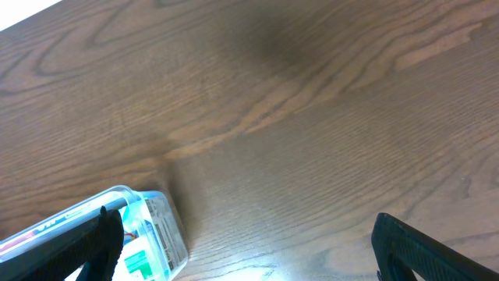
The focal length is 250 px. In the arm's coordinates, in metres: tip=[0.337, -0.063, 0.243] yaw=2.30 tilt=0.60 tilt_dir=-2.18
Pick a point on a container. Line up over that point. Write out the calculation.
Container: pixel (153, 257)
Where the gripper would land: (277, 194)
Gap right in the picture ~ -0.142 m
Gap up in the picture ~ -0.070 m
Picture right, in the arm's axes = (cos(yaw), sin(yaw)) = (cos(2.30), sin(2.30)) = (-0.666, 0.746)
Picture up, in the arm's axes = (-sin(yaw), cos(yaw)) = (-0.746, -0.666)
Move = gap right * picture right + gap up * picture up = -0.142 * (-0.666, 0.746) + (-0.070) * (-0.746, -0.666) = (0.147, -0.059) m
Target = tip + move = (0.337, -0.063) + (0.147, -0.059) = (0.484, -0.122) m
Distance to move = sqrt(0.147**2 + (-0.059)**2) = 0.158 m
Lined up to begin with (within 0.02 m)? 0.158 >= 0.02, so no
